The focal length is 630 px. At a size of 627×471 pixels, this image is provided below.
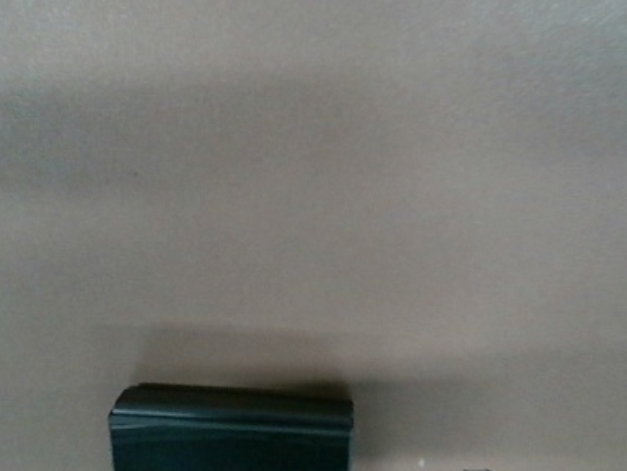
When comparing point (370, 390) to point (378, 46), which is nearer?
point (378, 46)

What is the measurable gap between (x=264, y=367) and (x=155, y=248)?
0.159 ft

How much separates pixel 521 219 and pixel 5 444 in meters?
0.177

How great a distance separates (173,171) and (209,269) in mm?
30

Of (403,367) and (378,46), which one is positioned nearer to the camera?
(378,46)

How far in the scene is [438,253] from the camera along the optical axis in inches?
6.98

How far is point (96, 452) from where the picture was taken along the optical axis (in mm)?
203

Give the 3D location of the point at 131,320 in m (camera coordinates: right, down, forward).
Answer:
(-0.055, 0.026, 0.190)

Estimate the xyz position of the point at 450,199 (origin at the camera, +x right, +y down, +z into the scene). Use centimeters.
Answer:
(3.7, -1.0, 17.3)

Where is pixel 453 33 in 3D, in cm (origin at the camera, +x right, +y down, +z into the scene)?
(3.6, -5.2, 16.2)

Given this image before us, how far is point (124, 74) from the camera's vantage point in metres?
0.171

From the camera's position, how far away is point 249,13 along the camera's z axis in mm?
165

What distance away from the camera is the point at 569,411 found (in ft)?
0.612

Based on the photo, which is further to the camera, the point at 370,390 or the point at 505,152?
the point at 370,390

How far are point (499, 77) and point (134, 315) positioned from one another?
0.124m

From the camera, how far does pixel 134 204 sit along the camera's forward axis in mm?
180

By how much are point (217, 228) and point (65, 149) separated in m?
0.048

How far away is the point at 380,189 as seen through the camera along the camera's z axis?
17.4 centimetres

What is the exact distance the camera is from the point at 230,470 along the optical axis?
0.180 meters

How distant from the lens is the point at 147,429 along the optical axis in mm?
178

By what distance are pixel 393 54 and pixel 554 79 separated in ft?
0.138
